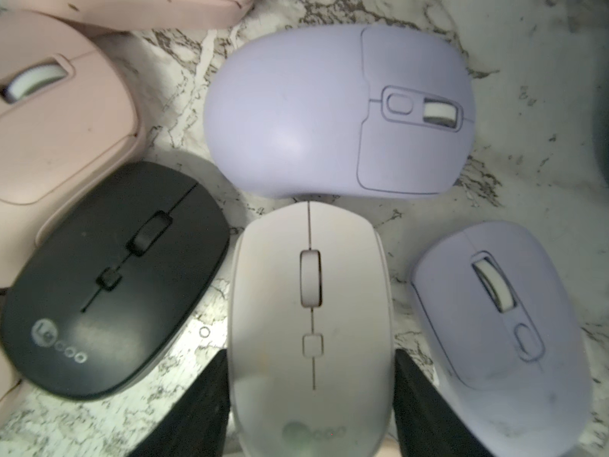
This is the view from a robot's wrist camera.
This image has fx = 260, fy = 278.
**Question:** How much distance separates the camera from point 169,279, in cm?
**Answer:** around 9.8 cm

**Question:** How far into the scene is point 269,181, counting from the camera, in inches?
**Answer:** around 3.8 in

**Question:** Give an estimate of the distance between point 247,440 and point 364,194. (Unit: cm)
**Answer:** around 8.1 cm

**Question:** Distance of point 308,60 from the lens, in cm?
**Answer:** around 8.4 cm

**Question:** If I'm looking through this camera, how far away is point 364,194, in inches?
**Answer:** around 3.5 in

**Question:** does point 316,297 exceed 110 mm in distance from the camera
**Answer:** no

